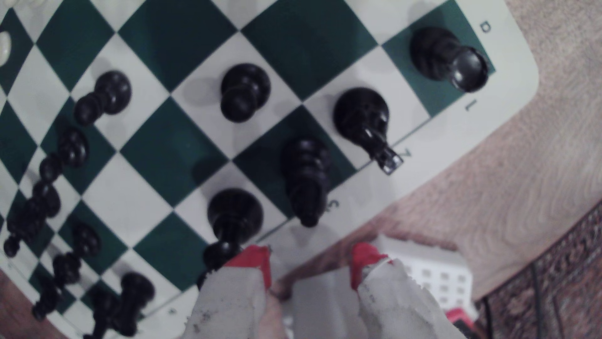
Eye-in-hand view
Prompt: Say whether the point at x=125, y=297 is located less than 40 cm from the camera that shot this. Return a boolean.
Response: True

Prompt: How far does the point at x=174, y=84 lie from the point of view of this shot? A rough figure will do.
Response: Approx. 14 cm.

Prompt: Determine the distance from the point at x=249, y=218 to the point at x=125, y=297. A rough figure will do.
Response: Approx. 8 cm.

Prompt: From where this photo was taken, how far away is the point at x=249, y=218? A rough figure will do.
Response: Approx. 15 cm.

